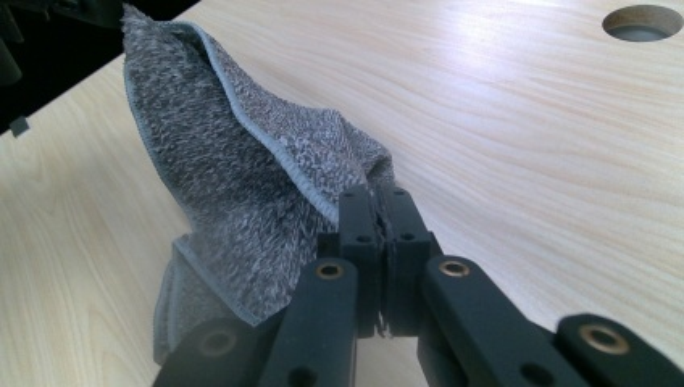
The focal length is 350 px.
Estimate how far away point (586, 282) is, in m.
0.178
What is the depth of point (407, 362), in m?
0.180
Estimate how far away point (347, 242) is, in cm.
8.0
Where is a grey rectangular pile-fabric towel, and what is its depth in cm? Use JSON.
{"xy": [257, 157], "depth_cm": 22.0}
